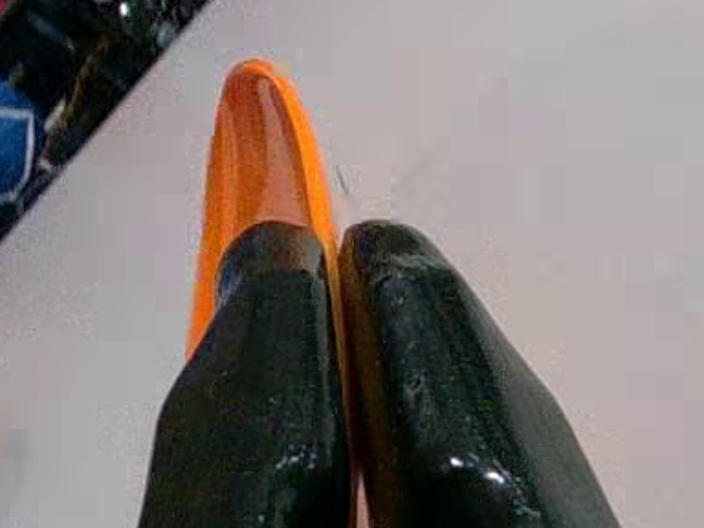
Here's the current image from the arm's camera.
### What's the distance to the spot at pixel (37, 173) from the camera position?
about 34.4 inches

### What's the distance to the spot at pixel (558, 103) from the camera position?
about 9.7 inches

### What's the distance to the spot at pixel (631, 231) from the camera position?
about 7.9 inches

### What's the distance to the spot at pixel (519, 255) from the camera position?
about 8.9 inches

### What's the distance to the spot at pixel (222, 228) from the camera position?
about 8.0 inches

